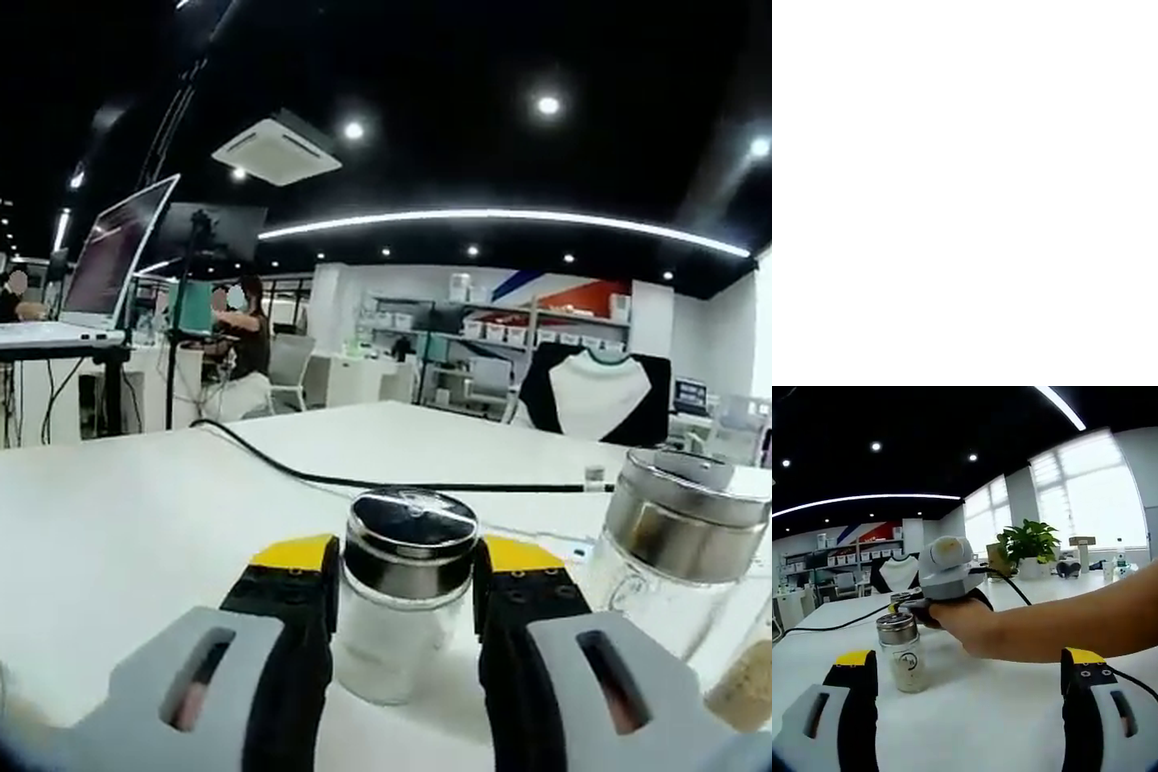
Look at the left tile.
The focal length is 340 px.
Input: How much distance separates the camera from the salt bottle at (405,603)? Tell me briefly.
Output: Estimated at 9 cm.
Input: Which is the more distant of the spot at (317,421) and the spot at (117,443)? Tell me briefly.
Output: The spot at (317,421), it's more distant.
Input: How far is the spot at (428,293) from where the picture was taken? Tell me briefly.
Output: Roughly 546 cm from the viewpoint.
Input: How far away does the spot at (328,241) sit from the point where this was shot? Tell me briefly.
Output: Around 556 cm.
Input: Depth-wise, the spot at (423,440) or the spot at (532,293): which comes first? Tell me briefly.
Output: It's the spot at (423,440).
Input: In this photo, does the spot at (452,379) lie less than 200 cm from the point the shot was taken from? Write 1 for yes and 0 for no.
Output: 0
